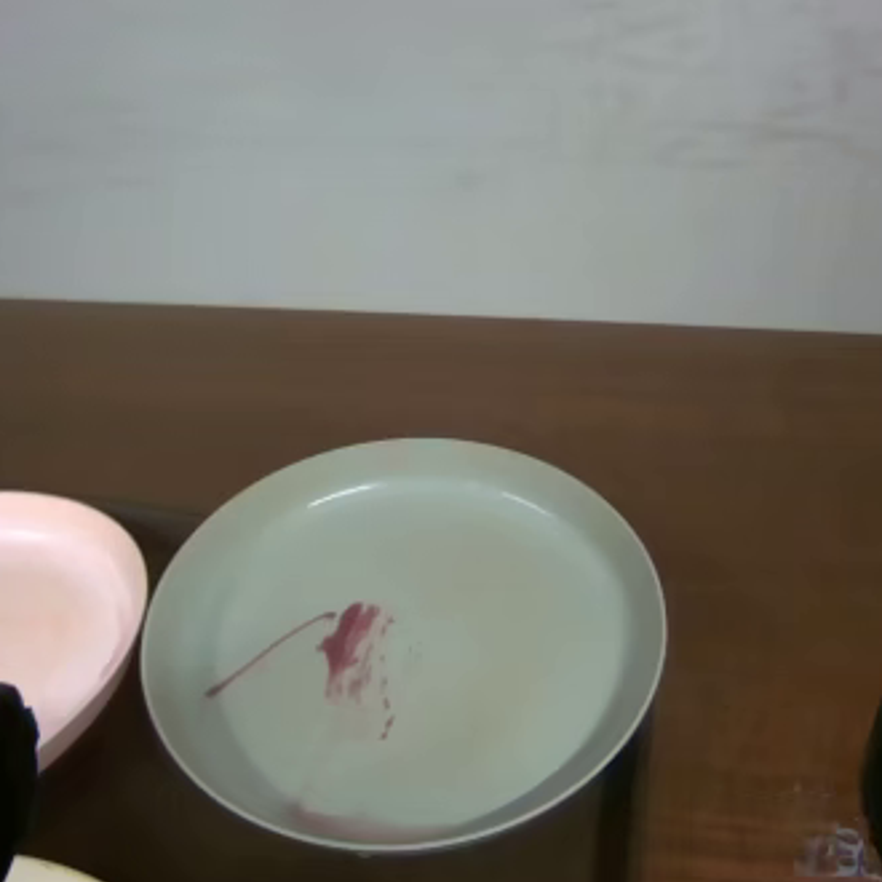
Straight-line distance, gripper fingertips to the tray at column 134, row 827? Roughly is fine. 0.22m
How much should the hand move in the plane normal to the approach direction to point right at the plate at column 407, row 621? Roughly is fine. left: 0.02m / down: 0.14m
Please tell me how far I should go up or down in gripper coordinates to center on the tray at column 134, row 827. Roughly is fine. down: 0.16m
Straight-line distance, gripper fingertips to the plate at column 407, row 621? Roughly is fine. 0.24m
